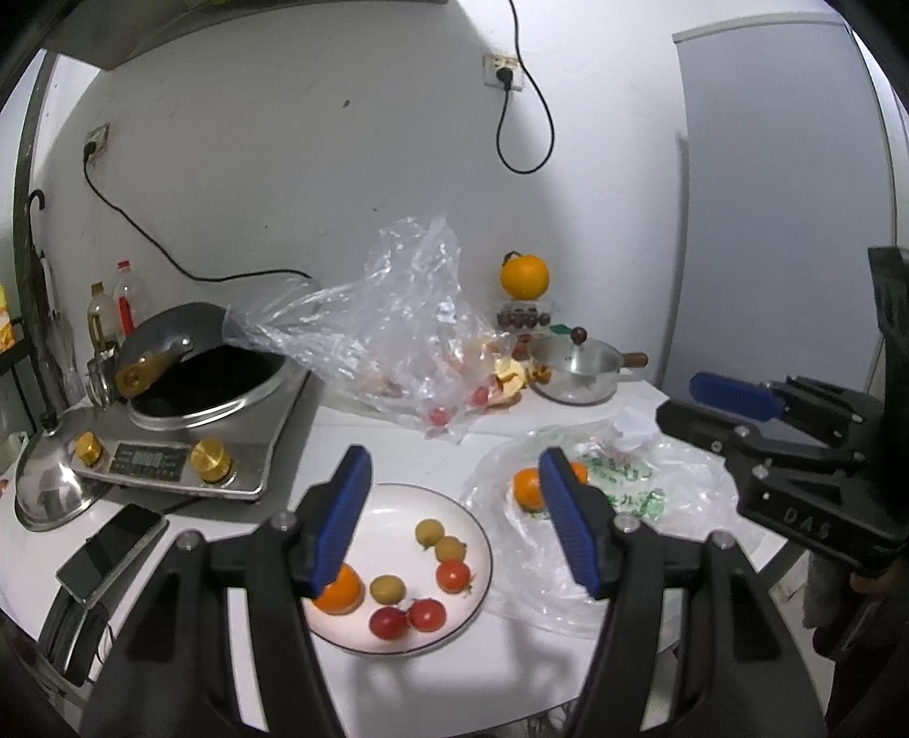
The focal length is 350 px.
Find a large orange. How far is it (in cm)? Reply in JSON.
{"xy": [525, 275], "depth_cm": 62.2}
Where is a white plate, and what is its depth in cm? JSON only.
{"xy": [383, 546], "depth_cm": 28.2}
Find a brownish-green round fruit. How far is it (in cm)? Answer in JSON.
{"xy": [449, 549], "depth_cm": 25.9}
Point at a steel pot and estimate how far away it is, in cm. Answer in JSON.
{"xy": [572, 370], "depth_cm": 50.2}
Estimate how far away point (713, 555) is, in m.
0.055
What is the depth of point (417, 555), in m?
0.275
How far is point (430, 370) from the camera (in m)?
0.452
